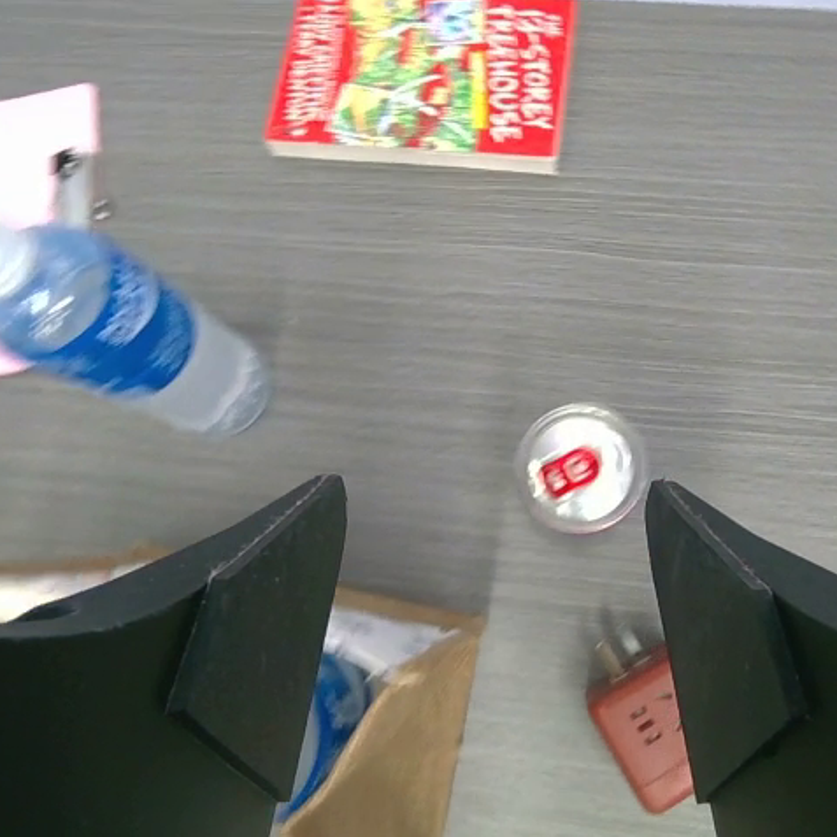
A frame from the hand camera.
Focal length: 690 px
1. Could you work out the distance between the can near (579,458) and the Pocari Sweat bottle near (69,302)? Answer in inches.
8.3in
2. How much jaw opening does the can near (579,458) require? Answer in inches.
2.0in
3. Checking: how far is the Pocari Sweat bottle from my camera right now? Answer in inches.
10.5in
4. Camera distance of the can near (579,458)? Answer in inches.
10.8in
